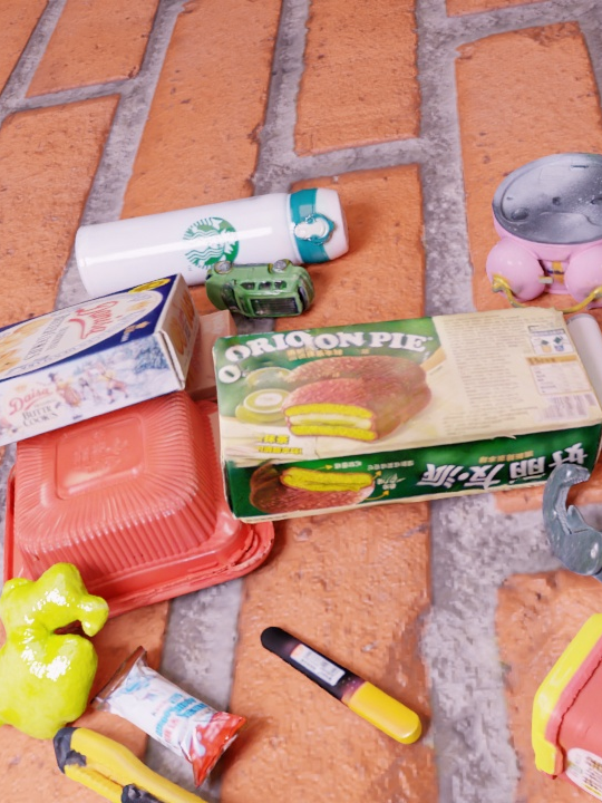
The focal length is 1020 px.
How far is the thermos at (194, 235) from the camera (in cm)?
86.2
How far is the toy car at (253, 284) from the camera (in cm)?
82.9
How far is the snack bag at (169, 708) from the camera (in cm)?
59.5
